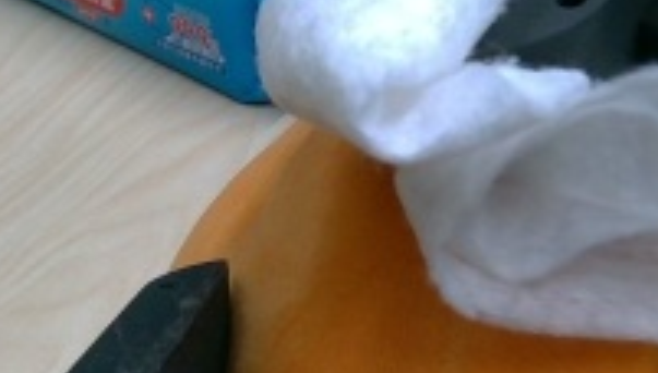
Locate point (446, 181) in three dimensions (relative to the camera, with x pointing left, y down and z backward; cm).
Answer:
(-1.0, 0.0, -6.1)

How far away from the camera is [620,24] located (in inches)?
2.75

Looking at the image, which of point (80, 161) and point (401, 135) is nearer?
point (401, 135)

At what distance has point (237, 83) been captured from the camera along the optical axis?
0.299 meters

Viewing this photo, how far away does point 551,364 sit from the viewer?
0.069m

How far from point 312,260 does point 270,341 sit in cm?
1.1

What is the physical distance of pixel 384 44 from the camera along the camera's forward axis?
0.178ft

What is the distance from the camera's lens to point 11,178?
0.267 meters

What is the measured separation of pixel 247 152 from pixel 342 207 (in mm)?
204

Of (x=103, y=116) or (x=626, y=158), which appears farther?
(x=103, y=116)

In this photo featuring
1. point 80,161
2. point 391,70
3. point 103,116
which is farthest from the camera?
point 103,116

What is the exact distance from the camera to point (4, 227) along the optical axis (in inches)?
9.75

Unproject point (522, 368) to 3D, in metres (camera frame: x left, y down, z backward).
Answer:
(-0.019, 0.018, -0.069)

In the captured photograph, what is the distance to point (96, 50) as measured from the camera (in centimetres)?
33.7

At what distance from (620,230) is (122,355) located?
1.97 inches

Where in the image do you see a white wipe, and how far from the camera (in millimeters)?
(610,214), 59 millimeters

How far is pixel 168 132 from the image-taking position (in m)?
0.291
